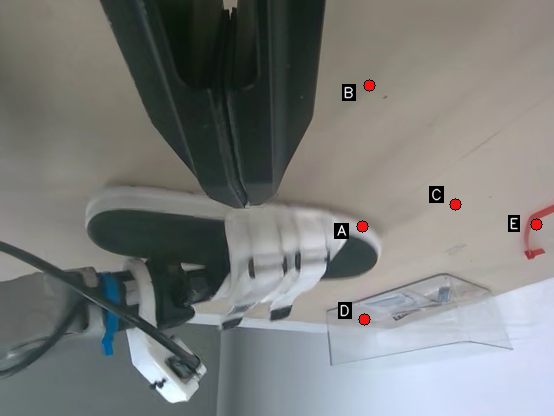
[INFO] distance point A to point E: 19.0cm
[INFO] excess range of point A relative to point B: 13.0cm
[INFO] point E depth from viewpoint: 35.0cm
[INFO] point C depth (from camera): 31.4cm
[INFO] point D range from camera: 56.5cm
